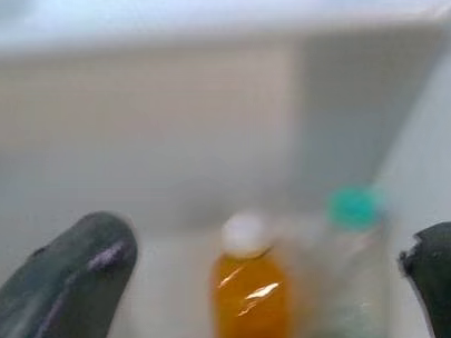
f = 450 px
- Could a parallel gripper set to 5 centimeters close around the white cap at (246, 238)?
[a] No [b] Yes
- [b] Yes
